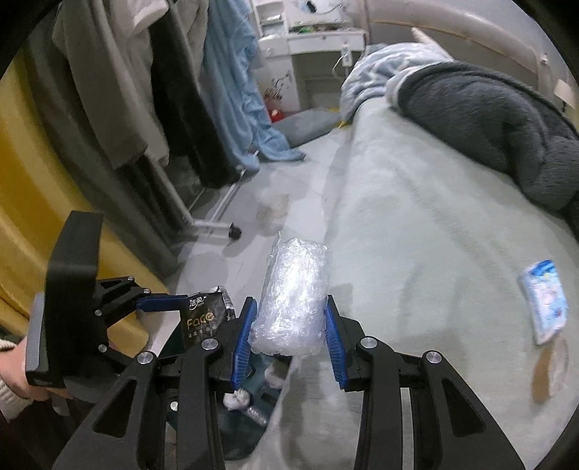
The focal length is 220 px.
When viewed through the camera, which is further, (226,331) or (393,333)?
(393,333)

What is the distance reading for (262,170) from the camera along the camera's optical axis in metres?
1.091

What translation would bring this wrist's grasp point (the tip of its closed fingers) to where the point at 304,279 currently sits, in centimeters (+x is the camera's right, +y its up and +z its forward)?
(0.7, 1.7, -1.4)

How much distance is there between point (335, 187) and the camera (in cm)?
91.8

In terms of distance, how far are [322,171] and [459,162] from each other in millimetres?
800

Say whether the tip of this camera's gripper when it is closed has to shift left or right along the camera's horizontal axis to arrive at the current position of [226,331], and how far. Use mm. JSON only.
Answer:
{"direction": "left", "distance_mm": 27}

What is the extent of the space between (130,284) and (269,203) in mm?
778

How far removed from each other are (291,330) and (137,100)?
0.531 metres

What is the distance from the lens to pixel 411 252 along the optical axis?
17.3 cm

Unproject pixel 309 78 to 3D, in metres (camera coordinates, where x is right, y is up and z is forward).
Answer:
(0.158, 1.249, 1.345)

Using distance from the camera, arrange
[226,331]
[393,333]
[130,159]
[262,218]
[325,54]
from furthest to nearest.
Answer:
[325,54] → [262,218] → [130,159] → [393,333] → [226,331]

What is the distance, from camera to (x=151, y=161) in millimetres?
594

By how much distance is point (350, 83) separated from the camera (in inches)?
22.65

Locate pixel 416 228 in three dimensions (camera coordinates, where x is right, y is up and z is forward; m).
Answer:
(0.122, 0.015, 0.188)

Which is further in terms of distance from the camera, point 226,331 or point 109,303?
point 109,303

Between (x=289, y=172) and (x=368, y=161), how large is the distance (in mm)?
795

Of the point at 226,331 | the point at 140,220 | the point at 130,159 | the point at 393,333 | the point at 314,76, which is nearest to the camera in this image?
the point at 226,331

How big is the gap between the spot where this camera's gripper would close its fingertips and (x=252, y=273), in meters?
0.605

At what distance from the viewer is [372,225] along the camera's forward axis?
21.1 cm

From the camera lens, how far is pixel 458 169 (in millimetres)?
228

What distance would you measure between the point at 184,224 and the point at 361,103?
30.74 inches

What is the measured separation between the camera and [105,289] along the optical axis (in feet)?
0.494

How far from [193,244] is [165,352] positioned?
0.599 meters

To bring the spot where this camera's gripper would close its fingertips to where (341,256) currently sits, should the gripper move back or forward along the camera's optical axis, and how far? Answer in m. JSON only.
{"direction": "forward", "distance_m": 0.083}

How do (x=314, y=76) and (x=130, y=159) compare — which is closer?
(x=130, y=159)

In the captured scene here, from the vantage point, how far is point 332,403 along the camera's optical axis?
11.9 cm

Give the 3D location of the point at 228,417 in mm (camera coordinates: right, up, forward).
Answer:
(-155, -442, 422)
